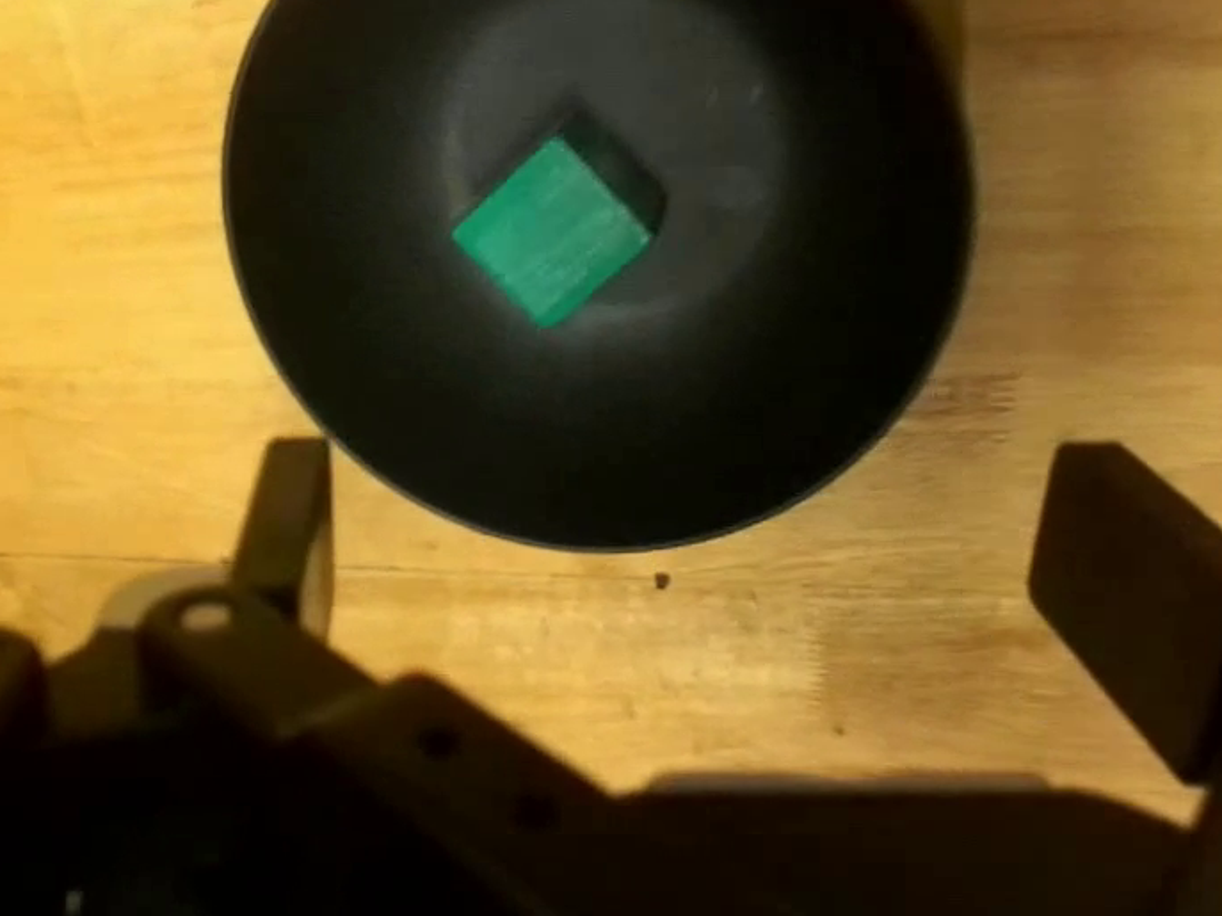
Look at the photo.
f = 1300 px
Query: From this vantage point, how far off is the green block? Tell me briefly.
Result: The green block sits 34.3 cm from the camera.
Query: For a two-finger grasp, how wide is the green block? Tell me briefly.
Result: The width of the green block is 4.9 cm.
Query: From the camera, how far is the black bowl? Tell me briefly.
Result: In this image, the depth of the black bowl is roughly 33.9 cm.
